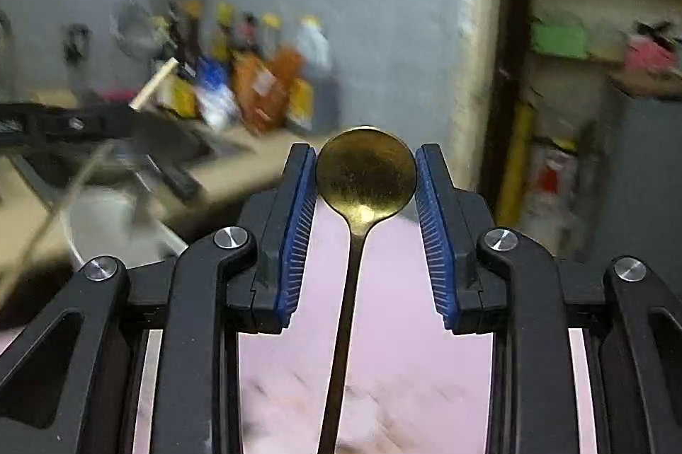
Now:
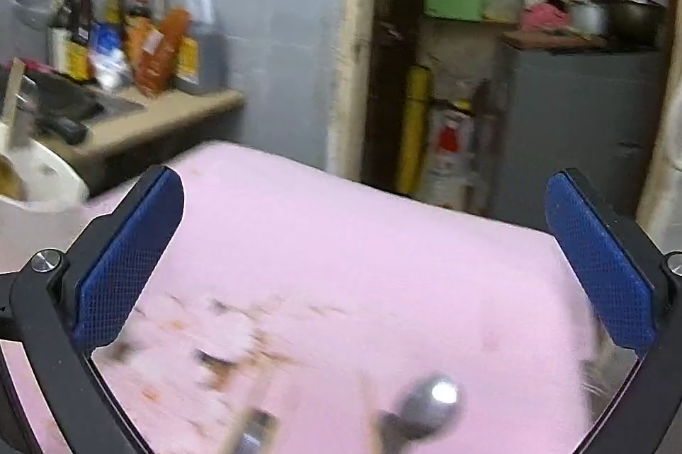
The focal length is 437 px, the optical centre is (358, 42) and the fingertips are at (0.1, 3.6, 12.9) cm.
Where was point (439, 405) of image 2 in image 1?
out of view
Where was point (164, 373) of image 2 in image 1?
out of view
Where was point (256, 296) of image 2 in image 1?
[381, 377]
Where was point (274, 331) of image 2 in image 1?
[399, 414]
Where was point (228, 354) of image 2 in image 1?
[353, 437]
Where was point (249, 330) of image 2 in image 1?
[374, 413]
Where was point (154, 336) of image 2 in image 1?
[277, 418]
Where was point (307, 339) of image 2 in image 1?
[433, 424]
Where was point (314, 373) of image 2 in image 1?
out of view
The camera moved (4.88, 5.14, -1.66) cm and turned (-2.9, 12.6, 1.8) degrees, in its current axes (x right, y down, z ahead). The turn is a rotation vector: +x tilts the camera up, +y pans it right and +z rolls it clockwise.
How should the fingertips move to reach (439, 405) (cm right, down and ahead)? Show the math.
Same point in image 1: out of view, so can't triangulate
Depth: about 20.2 cm
Right of the camera: about 5.1 cm
Down from the camera: about 23.1 cm
From the fingertips = (right, down, depth) - fingertips = (5.1, 23.1, 20.2) - (0.1, 3.6, 12.9) = (5.0, 19.5, 7.3) cm
Between the fingers? no
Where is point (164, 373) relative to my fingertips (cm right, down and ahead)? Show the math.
Same point in image 1: out of view, so can't triangulate
Depth: about 20.4 cm
Right of the camera: about -12.8 cm
Down from the camera: about 21.9 cm
From the fingertips = (right, down, depth) - fingertips = (-12.8, 21.9, 20.4) - (0.1, 3.6, 12.9) = (-12.9, 18.3, 7.5) cm
Between the fingers? no
